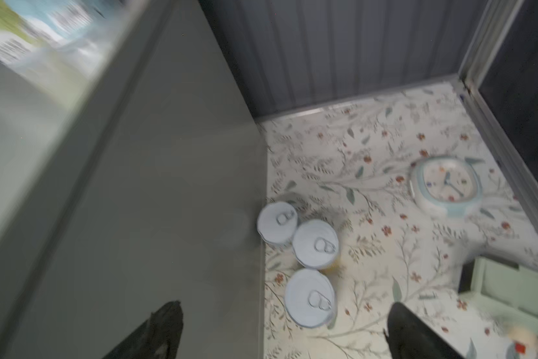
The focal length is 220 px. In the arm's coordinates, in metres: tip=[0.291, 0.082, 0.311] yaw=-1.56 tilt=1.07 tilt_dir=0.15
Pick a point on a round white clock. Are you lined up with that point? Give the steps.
Round white clock: pixel (446, 187)
Spot straight below the gripper: (333, 335)
Offset right in the image: about 0.218 m
Offset up in the image: about 0.193 m
Image right, in the arm's axes = (cos(yaw), sin(yaw)) = (cos(-1.56), sin(-1.56)) = (0.011, -1.000)
Image up, in the arm's axes = (-sin(yaw), cos(yaw)) = (1.000, 0.011)
Move = offset right * image right + offset up * image up = 0.218 * (0.011, -1.000) + 0.193 * (1.000, 0.011) = (0.195, -0.216) m
Target = tip + move = (0.291, 0.082) + (0.195, -0.216) = (0.486, -0.134) m
Distance to move = sqrt(0.195^2 + (-0.216)^2) = 0.291 m
Lined up (within 0.02 m)? 0.291 >= 0.02, so no
